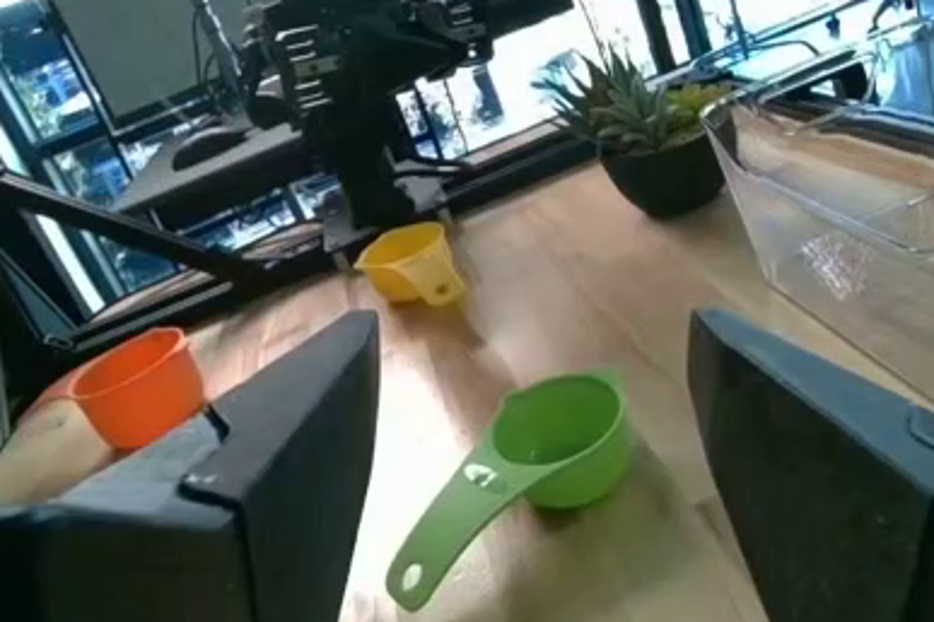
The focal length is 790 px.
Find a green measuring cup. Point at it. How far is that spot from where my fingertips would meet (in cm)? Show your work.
Where the fingertips would meet: at (544, 340), depth ≈ 10.9 cm
Green measuring cup: at (585, 459), depth ≈ 33.2 cm
Forward = object depth − fingertip depth = 33.2 − 10.9 = 22.3 cm
Right of the fingertips ≈ 3.9 cm
Down from the fingertips ≈ 8.8 cm
Straight-line distance = √(forward² + right² + down²) = √(22.3² + 3.9² + 8.8²) = 24.3 cm
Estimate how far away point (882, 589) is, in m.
0.07
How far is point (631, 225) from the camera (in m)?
0.61
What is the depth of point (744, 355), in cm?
8.9
